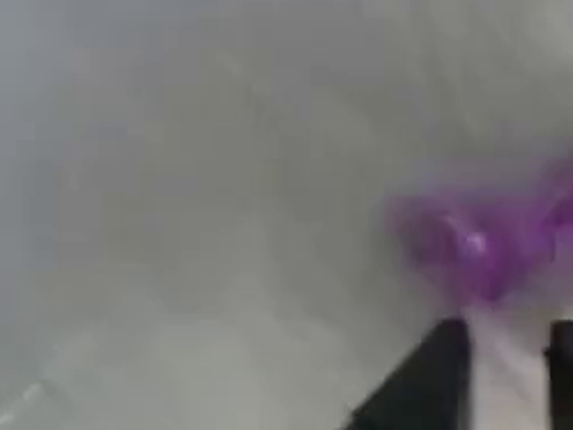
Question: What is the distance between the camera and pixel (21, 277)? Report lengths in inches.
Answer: 4.4 in.

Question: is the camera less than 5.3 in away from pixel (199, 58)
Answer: Yep.

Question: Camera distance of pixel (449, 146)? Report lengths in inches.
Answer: 3.8 in.

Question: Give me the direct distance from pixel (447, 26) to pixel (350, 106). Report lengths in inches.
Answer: 0.6 in.

